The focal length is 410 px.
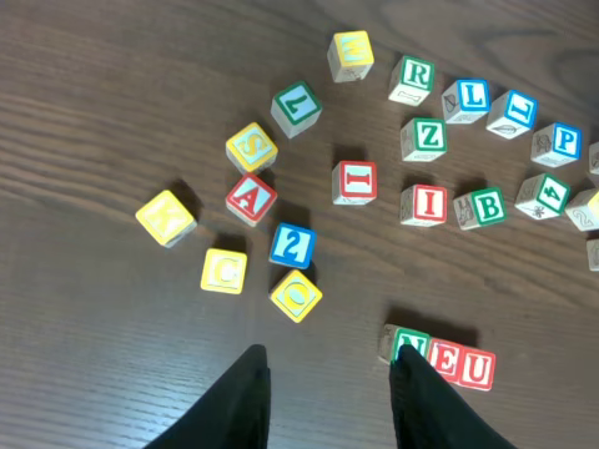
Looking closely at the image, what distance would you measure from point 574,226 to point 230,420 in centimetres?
42.8

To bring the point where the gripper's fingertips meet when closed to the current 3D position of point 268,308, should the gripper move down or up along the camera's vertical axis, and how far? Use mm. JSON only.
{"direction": "down", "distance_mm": 35}

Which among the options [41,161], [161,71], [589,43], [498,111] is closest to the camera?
[41,161]

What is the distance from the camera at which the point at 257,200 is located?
31.3 centimetres

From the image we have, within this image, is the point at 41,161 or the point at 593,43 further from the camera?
the point at 593,43

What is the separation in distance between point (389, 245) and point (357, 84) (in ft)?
0.494

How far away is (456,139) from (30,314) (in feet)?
1.257

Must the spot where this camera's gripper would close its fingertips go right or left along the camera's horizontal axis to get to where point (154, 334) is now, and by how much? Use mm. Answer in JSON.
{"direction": "left", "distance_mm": 116}

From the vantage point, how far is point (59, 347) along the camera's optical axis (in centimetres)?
30.8

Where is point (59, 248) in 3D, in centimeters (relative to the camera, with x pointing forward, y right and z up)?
(31.7, -18.0, -1.8)

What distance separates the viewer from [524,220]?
37.7 cm

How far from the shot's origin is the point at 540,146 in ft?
1.230

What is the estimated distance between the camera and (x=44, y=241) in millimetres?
316

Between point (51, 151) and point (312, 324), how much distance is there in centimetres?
24.6

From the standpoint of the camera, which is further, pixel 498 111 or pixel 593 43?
pixel 593 43

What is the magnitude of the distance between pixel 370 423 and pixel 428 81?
0.297m

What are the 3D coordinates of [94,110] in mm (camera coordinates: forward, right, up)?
(334, -163, 91)

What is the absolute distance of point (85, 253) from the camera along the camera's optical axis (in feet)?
1.045

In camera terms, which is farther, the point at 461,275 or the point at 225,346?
the point at 461,275

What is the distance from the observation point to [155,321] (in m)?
0.320

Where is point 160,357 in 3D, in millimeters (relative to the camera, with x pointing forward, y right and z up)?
(317, -106, -102)

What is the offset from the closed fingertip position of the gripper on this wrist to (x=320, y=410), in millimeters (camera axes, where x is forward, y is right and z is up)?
(233, 11, -118)

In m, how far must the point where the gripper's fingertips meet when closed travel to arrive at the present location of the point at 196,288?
0.248

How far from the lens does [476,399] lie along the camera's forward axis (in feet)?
1.139

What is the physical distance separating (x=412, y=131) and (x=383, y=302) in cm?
15.0

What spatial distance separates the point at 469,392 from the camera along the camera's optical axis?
0.347 meters

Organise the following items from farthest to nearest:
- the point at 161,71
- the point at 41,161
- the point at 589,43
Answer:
the point at 589,43, the point at 161,71, the point at 41,161
